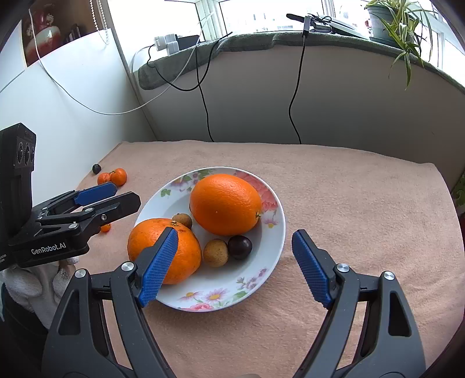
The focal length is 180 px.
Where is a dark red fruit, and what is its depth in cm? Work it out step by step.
Position in the image: (239, 246)
Edges: (227, 248), (252, 248)
Apparent span = 252 - 227 = 25 px
True span: about 2.4 cm
Depth = focal length * true span / apparent span = 180 * 2.4 / 25 = 17.3 cm
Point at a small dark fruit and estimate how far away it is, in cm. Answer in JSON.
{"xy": [96, 168], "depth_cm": 38.4}
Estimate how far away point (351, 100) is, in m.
0.295
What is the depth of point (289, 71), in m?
0.307
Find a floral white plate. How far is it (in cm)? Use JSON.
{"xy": [221, 279], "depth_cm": 15.4}
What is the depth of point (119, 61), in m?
0.386
